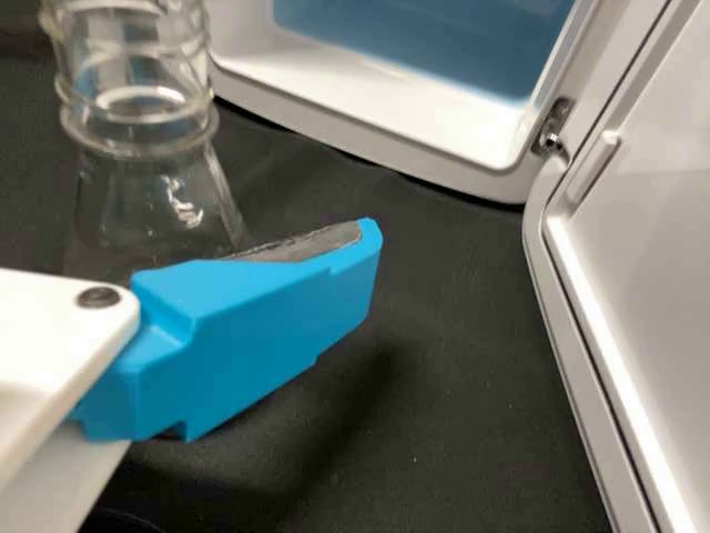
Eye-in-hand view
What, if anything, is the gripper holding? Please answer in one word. Nothing
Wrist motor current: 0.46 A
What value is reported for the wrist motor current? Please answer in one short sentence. The reported wrist motor current is 0.46 A.
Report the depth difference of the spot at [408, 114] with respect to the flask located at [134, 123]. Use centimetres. 19.8
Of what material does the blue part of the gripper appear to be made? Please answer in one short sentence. The blue part of the gripper appears to be made of plastic.
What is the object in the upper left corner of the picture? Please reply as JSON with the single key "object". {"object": "flask"}
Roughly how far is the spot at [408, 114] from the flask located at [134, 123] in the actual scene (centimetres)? 22.7
